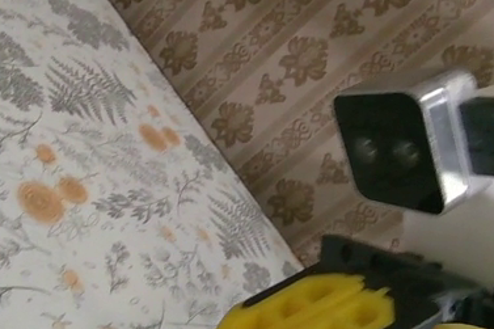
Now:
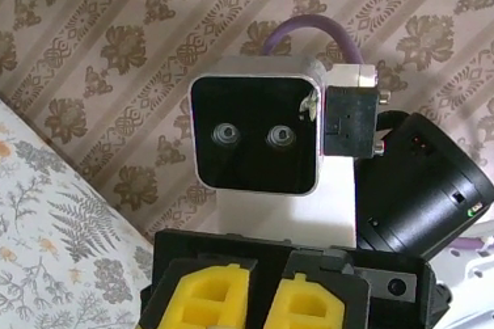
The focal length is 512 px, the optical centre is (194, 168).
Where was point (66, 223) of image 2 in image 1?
[222, 220]
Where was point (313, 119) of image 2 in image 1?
moved
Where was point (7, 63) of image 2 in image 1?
[186, 62]
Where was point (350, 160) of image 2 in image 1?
moved
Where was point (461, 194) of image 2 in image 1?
moved
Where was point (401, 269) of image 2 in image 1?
moved
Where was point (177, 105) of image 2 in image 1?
hidden
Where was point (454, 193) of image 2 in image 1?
moved
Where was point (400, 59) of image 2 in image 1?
out of view
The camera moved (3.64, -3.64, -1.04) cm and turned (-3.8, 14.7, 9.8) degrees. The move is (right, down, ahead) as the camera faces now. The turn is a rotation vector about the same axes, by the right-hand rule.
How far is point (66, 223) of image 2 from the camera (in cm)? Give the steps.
In image 1: (222, 220)
Lens distortion: small
Without the rotation = (222, 220) rotated by (3.8, -14.7, -9.8) degrees = (96, 192)
Disparity in y = 192 - 223 = -31 px
Pixels from centre = 192 - 168 = 24 px
Depth = (focal length * move down - pixels from centre * move ahead) / disparity = (512 * (-3.64) - 24 * (-1.04)) / (-31) = (-1863.68 - (-24.96)) / (-31) = -1838.72 / (-31) = 59.3 cm
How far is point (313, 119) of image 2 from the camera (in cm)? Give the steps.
In image 1: it moved, so can't triangulate
Depth ≈ 16.0 cm
